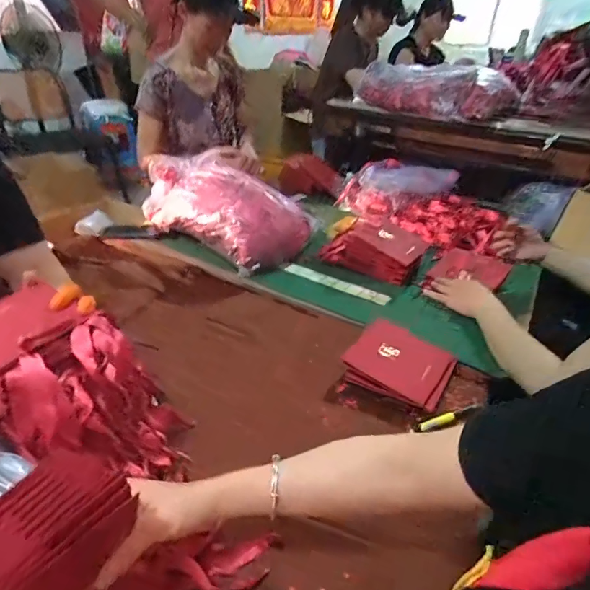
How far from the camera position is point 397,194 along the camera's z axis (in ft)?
4.230

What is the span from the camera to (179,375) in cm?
65.1

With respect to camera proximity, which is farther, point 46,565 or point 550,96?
point 550,96

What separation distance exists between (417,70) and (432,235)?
717 millimetres

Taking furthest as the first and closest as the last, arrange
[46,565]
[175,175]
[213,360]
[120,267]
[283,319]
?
[175,175]
[120,267]
[283,319]
[213,360]
[46,565]

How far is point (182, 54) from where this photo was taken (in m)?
1.375

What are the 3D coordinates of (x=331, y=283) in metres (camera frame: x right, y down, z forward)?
(0.081, -0.026, 0.933)

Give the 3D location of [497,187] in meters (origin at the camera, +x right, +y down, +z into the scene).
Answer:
(0.641, -0.339, 1.328)

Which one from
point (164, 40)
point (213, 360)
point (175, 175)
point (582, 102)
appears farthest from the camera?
point (164, 40)

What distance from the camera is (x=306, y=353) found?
72.8cm

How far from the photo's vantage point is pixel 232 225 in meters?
0.899

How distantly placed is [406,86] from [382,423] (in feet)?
4.305

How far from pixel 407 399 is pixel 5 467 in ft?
1.690

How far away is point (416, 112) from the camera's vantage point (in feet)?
4.893

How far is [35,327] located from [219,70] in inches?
50.49

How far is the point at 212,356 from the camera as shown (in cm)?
69.3

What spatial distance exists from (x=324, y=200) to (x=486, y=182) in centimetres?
53.0

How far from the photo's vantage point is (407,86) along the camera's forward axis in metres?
1.498

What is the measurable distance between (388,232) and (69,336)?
2.369 feet

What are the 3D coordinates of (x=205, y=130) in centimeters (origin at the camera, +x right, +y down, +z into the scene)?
(-34.2, -62.7, 159.4)

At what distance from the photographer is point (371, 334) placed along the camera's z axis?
0.713 m

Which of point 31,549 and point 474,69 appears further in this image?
point 474,69
